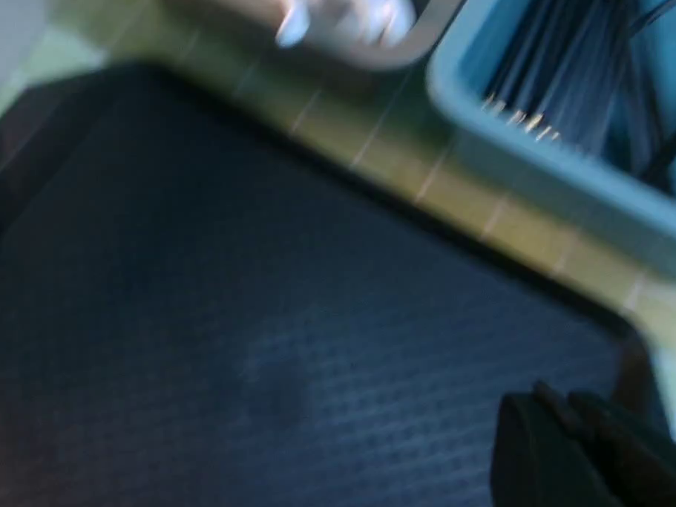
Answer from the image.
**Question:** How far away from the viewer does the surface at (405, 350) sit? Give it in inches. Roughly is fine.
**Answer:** 15 inches

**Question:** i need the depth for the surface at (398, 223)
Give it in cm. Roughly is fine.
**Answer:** 42 centimetres

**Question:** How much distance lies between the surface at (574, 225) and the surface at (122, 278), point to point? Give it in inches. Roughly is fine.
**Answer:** 11 inches

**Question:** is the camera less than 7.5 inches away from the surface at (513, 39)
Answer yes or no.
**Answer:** No

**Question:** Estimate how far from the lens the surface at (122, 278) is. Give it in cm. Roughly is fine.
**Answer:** 40 centimetres

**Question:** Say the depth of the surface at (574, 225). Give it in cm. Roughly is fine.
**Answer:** 41 centimetres

